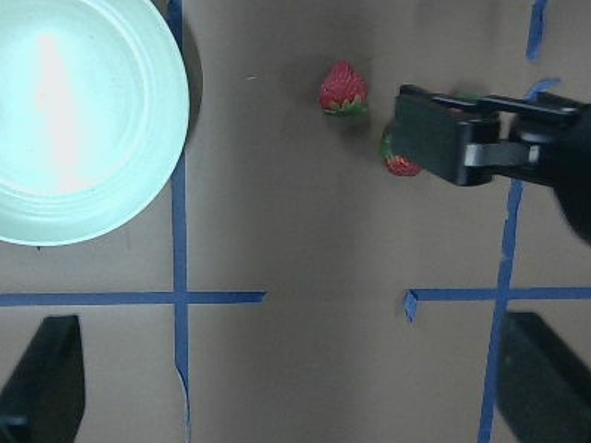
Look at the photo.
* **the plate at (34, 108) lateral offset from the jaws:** left: 15.5 cm
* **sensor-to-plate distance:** 46.2 cm
